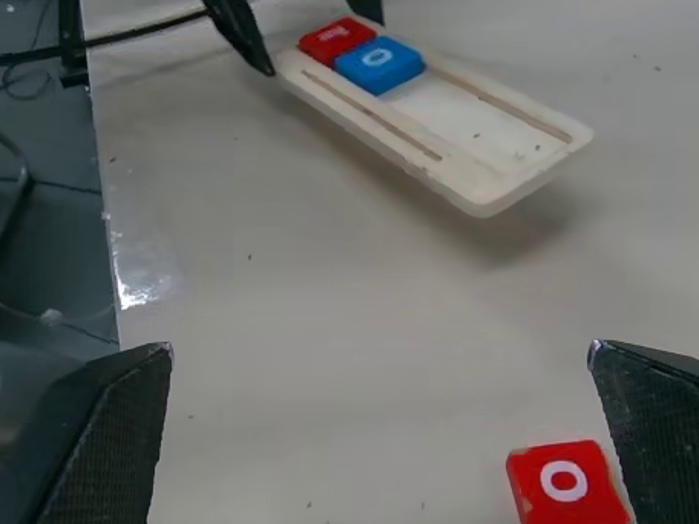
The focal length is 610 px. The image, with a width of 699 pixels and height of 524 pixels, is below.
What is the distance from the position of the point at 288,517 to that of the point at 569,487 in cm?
8.8

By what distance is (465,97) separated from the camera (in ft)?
0.955

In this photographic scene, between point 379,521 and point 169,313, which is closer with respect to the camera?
point 379,521

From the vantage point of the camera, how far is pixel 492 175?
0.824 ft

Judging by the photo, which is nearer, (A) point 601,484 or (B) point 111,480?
(B) point 111,480

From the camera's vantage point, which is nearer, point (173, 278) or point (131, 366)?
point (131, 366)

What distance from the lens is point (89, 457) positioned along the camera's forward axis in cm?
6.4

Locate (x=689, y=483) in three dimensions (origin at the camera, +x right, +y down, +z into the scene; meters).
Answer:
(0.042, 0.028, 0.075)

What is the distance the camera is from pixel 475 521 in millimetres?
185

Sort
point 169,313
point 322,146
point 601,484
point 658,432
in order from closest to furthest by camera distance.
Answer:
point 658,432 → point 601,484 → point 169,313 → point 322,146

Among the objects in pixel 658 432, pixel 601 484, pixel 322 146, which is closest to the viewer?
pixel 658 432

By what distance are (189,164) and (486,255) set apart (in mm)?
155

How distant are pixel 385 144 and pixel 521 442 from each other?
0.449ft

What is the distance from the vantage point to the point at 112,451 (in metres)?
0.071

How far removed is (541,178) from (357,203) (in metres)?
0.080

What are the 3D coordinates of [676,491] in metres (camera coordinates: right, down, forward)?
(0.042, 0.030, 0.078)

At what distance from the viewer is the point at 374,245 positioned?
26.3 centimetres

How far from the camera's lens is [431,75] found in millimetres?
306

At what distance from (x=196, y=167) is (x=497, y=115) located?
14.7 cm

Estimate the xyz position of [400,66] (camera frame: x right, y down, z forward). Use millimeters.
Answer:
(24, -94, 299)

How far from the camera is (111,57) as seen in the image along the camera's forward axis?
0.375m

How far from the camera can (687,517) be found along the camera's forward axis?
0.247 ft
